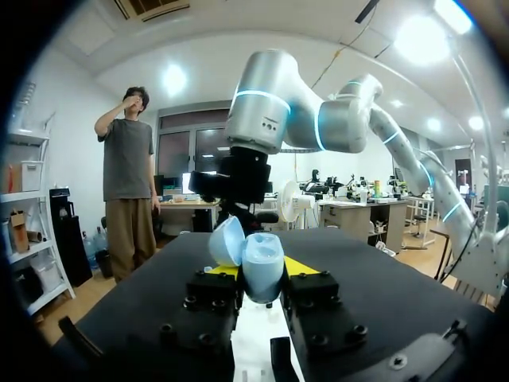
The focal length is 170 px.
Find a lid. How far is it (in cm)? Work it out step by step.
Position in the image: (228, 241)
Edges: (223, 265), (230, 217)
Apparent size = √((230 - 223)² + (265 - 217)²) = 49 px
True size ≈ 3.0 cm
Depth = focal length · true size / apparent size = 170 · 3.0 / 49 = 10.4 cm
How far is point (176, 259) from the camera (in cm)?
40.3
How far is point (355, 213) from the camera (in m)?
1.394
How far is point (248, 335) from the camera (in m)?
0.160
